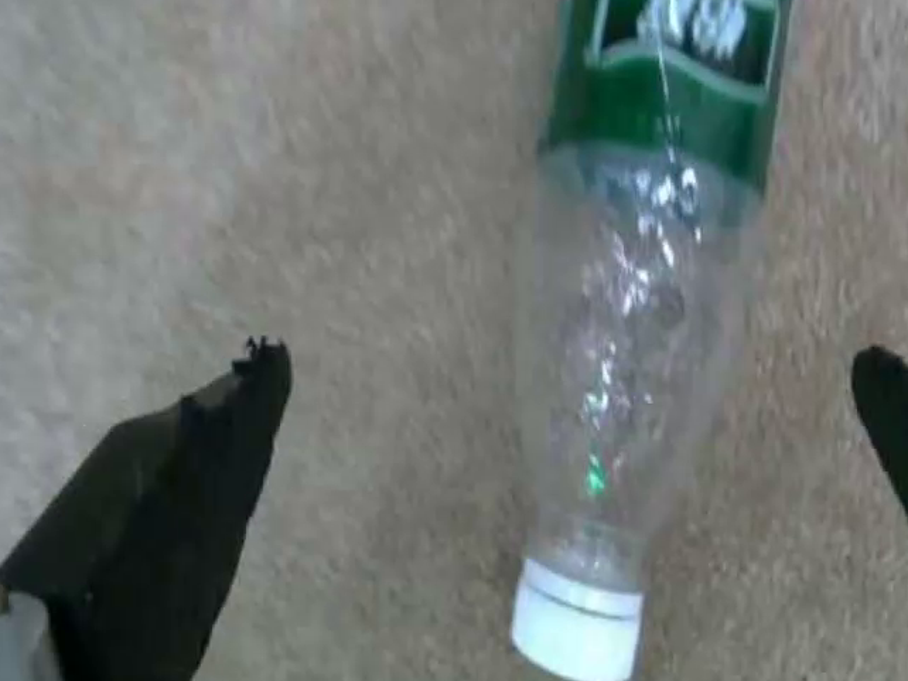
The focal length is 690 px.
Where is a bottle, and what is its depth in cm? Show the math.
Location: (645, 271)
Edges: (529, 251), (745, 283)
Size in pixels = sqrt((745 - 529)^2 + (283 - 251)^2) = 218 px
Real size ≈ 5.2 cm
Distance = focal length * real size / size in pixels = 690 * 5.2 / 218 = 16.5 cm
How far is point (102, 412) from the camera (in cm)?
20.0
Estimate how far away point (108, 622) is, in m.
0.07
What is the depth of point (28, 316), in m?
0.20
